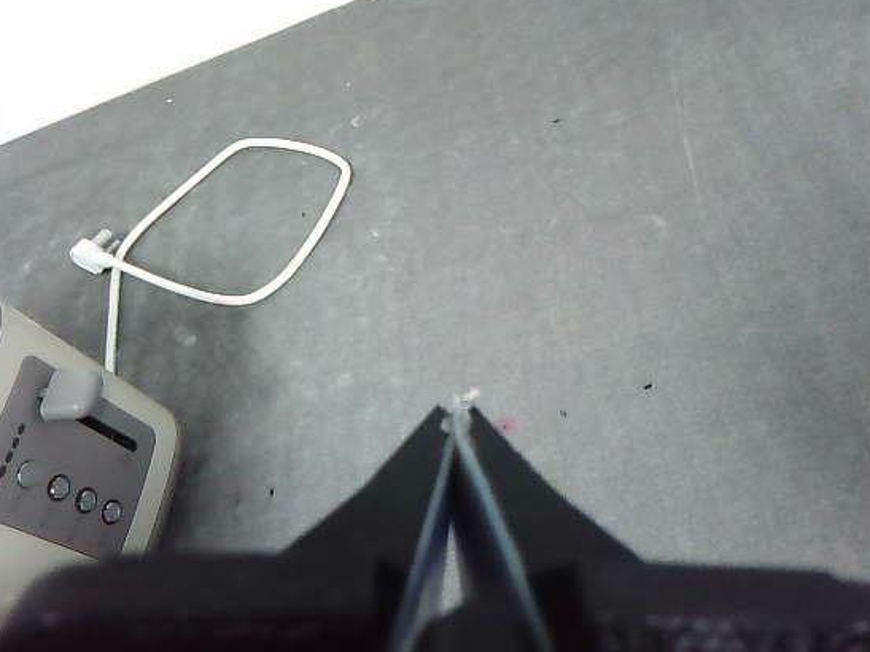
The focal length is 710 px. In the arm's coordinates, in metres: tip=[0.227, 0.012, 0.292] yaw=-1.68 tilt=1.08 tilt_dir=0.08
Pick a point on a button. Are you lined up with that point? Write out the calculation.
Button: at (59, 487)
Going straight down, the gripper lands: below the picture
Error right in the picture ≈ -0.280 m
Error up in the picture ≈ 0.087 m
Picture right, in the arm's axes = (cos(yaw), sin(yaw)) = (cos(-1.68), sin(-1.68)) = (-0.109, -0.994)
Picture up, in the arm's axes = (-sin(yaw), cos(yaw)) = (0.994, -0.109)
Move = error right · picture right + error up · picture up = -0.280 · (-0.109, -0.994) + 0.087 · (0.994, -0.109) = (0.117, 0.269) m
Target = tip + move = (0.227, 0.012) + (0.117, 0.269) = (0.344, 0.281) m
Length of the move = √(0.117² + 0.269²) = 0.293 m
Lined up (within 0.02 m)? 0.293 ≥ 0.02, so no
